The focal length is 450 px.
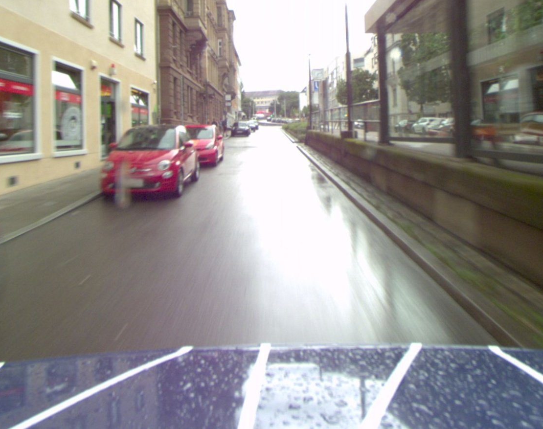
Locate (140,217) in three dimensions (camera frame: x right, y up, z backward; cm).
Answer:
(-239, -3, -821)

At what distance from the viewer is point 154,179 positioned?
8.58 meters

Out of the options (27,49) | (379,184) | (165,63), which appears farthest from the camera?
(165,63)

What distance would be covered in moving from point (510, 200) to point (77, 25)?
12.5m

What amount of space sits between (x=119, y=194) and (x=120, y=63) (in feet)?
30.8

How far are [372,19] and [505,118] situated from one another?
4.78 metres

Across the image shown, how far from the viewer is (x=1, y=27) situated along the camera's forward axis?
8640 mm

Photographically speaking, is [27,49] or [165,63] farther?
[165,63]

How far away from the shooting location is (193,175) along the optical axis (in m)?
10.9

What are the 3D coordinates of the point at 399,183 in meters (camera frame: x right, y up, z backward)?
(2.08, 0.52, -7.35)

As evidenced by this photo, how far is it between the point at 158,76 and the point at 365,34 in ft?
59.5

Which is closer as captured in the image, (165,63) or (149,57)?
(149,57)

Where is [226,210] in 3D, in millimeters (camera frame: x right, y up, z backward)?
(-854, 103, -8472)

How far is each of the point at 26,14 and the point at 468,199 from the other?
1008 cm

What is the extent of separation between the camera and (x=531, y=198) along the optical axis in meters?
3.83

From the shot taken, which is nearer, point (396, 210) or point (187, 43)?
point (396, 210)

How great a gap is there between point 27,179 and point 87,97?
411 centimetres

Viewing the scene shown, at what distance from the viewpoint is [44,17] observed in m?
10.3

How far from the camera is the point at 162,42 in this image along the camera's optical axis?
23.7 metres

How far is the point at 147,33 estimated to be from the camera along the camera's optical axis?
1943cm

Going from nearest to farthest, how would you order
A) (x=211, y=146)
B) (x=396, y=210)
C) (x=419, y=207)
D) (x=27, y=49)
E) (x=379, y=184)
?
1. (x=419, y=207)
2. (x=396, y=210)
3. (x=379, y=184)
4. (x=27, y=49)
5. (x=211, y=146)

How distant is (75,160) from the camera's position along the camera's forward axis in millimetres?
12540

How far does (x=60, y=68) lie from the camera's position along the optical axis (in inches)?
449
